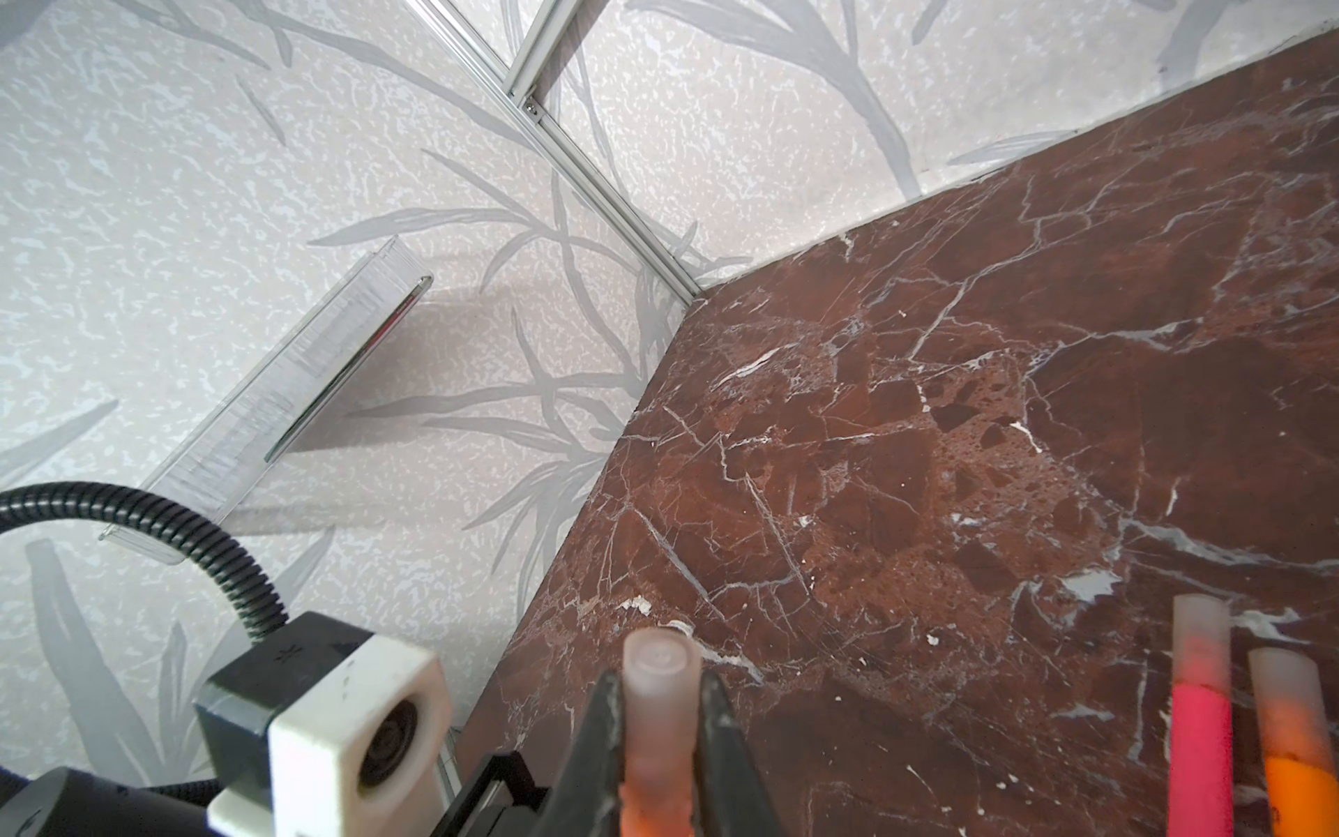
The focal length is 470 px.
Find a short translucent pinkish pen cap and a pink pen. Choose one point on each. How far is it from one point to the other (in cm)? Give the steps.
Short translucent pinkish pen cap: at (1201, 623), depth: about 19.0 cm
Pink pen: at (1201, 667), depth: about 18.2 cm
Offset across the image: about 1.6 cm
Depth offset = 19.0 - 18.2 = 0.8 cm
Total distance = sqrt(offset across the image^2 + depth offset^2) = sqrt(1.6^2 + 0.8^2) = 1.8 cm
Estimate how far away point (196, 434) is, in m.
0.48
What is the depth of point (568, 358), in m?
0.74
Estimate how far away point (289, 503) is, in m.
0.54
